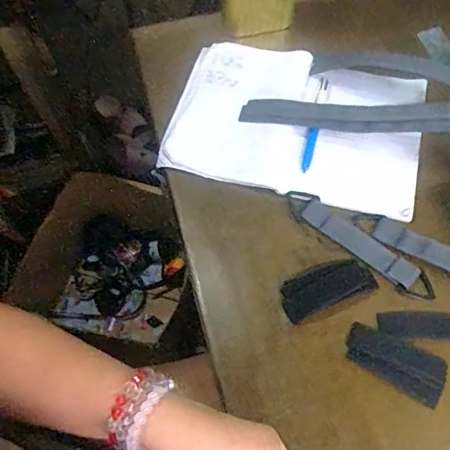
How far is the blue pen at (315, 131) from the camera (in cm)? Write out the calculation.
Opposite edges: (322, 76), (308, 170)
Real size across the line of sight ≈ 11.6 cm
Size in pixels = √((322 − 308)² + (170 − 76)²) = 95 px
Focal length ≈ 470 px
Distance from the camera = focal length × real size / size in pixels = 470 × 11.6 / 95 = 57.4 cm
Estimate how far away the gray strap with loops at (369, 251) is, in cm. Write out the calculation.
Opposite edges: (285, 194), (435, 296)
Real size across the line of sight ≈ 18.9 cm
Size in pixels = √((435 − 285)² + (296 − 194)²) = 181 px
Distance from the camera = focal length × real size / size in pixels = 470 × 18.9 / 181 = 49.1 cm
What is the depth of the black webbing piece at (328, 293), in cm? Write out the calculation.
Opposite edges: (282, 307), (368, 268)
Real size across the line of sight ≈ 9.5 cm
Size in pixels = √((368 − 282)² + (307 − 268)²) = 94 px
Distance from the camera = focal length × real size / size in pixels = 470 × 9.5 / 94 = 47.5 cm
